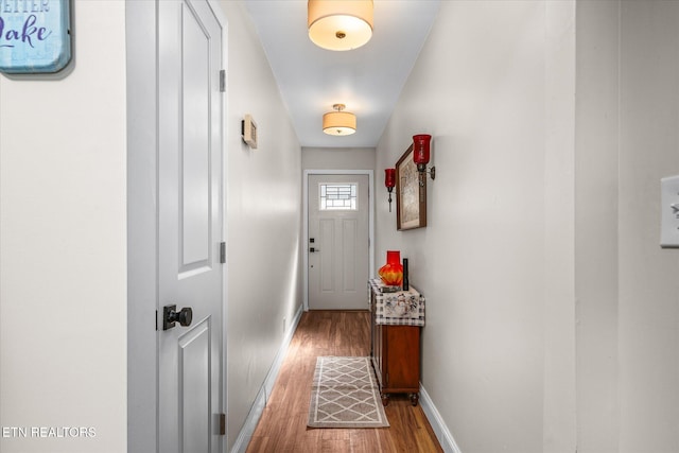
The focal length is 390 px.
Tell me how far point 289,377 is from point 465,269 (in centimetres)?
191

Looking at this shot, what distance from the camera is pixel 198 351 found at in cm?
142

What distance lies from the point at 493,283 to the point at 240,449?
150cm

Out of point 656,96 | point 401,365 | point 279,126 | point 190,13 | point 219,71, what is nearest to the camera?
point 656,96

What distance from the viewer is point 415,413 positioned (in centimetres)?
250

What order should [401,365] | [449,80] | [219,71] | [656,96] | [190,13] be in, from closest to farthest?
[656,96], [190,13], [219,71], [449,80], [401,365]

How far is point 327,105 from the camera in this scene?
3.94 metres

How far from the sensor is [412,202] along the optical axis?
2879mm

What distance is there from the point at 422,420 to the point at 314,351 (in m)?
1.59

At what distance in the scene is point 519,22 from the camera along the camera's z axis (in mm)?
1286

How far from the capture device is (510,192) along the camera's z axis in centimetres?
135

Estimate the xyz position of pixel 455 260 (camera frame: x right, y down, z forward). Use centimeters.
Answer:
(59, 17, 196)

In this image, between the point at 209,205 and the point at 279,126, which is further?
the point at 279,126

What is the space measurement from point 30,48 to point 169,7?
0.41 meters

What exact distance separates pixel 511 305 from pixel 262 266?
1.71 metres

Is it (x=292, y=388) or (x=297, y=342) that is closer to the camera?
(x=292, y=388)

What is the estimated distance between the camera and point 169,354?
45.1 inches

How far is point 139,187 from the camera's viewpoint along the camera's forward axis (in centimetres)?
97

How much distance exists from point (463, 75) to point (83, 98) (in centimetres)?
158

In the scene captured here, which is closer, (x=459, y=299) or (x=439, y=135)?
(x=459, y=299)

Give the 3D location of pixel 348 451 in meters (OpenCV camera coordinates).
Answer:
(0.05, 1.19, 2.06)

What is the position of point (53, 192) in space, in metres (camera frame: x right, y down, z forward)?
(-0.69, -0.08, 0.94)

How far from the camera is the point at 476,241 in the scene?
168 centimetres
